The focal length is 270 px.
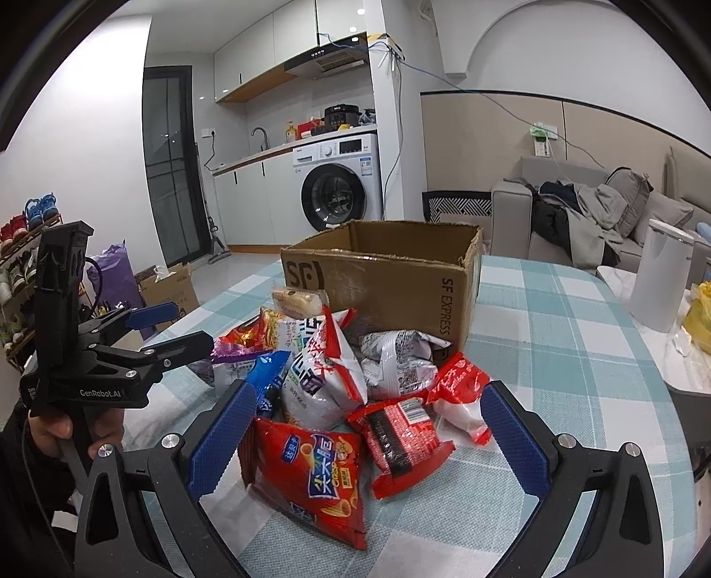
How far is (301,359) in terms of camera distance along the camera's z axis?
0.593 feet

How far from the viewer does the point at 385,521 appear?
130 millimetres

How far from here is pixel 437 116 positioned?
1.636 m

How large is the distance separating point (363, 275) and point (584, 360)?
25.4cm

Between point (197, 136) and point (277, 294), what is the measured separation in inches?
111.40

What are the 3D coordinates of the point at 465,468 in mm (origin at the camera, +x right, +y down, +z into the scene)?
(67, 112, 157)

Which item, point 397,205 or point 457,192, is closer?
point 397,205

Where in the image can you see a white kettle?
(657, 275)

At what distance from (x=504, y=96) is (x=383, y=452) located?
2.211 m

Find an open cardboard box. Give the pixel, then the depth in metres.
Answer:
[391, 275], 0.229 metres

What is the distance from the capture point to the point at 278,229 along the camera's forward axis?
86.33 inches

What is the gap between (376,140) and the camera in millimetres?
1411

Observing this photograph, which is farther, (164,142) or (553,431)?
(164,142)

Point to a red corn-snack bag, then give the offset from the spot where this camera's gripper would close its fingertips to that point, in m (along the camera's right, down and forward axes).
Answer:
[310, 476], offset (-0.031, 0.051, -0.009)

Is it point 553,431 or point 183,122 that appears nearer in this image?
point 553,431

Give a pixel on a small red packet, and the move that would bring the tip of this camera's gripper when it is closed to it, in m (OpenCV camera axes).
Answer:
(400,436), offset (0.018, 0.043, 0.026)

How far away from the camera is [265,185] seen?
2024mm

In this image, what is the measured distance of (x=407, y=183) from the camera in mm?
1583

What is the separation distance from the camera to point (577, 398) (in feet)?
0.606

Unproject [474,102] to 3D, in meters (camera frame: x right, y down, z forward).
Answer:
(0.770, -1.498, 1.456)

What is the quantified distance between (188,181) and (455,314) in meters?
2.880
